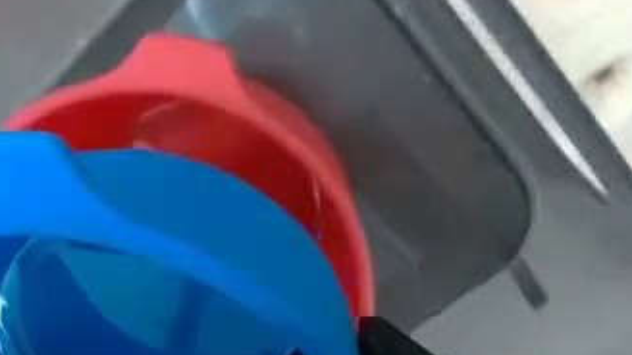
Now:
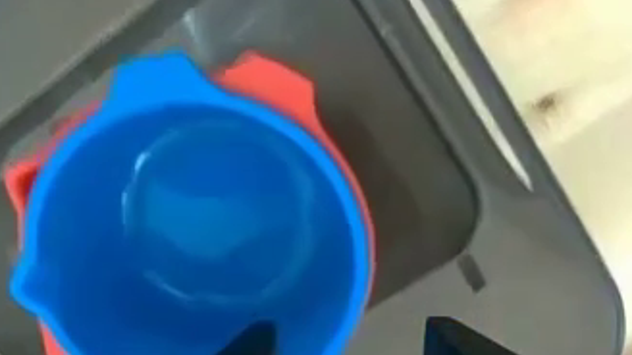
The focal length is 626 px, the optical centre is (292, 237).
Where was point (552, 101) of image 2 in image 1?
[612, 71]
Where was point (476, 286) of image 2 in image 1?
[536, 301]
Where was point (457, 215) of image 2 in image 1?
[507, 216]
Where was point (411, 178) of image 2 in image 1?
[448, 179]
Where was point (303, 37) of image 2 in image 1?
[306, 28]
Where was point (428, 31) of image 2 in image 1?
[454, 4]
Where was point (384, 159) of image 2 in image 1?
[415, 160]
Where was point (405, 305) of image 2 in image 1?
[454, 324]
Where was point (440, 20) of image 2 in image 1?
out of view
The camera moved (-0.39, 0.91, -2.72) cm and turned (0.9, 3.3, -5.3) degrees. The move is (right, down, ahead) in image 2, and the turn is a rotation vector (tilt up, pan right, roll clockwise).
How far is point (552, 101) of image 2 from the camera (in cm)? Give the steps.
Same point in image 1: (612, 71)
Lens distortion: small
Corrected for the turn = (612, 71) rotated by (-0.9, -3.3, 5.3) degrees = (580, 114)
Parallax in x = 580 - 552 = 28 px
Pixels from centre = 580 - 292 = 288 px
Depth = (focal length * move right - pixels from centre * move ahead) / parallax = (626 * (-0.39) - 288 * (-2.72)) / 28 = (-244.14 - (-783.36)) / 28 = 539.22 / 28 = 19.3 cm
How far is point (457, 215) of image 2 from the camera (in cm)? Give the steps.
Same point in image 1: (507, 216)
Lens distortion: small
Corrected for the turn = (507, 216) rotated by (-0.9, -3.3, 5.3) degrees = (468, 244)
Parallax in y = 244 - 215 = 29 px
Pixels from centre = 244 - 237 = 7 px
Depth = (focal length * move down - pixels from centre * move ahead) / parallax = (626 * 0.91 - 7 * (-2.72)) / 29 = (569.66 - (-19.04)) / 29 = 588.7 / 29 = 20.3 cm
